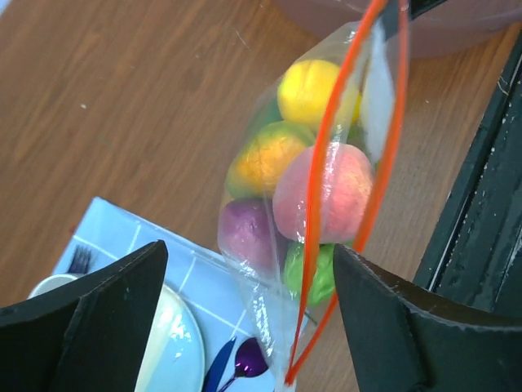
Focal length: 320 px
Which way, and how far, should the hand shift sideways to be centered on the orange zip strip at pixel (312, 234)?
right 0.035 meters
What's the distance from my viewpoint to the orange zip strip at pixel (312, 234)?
0.185 meters
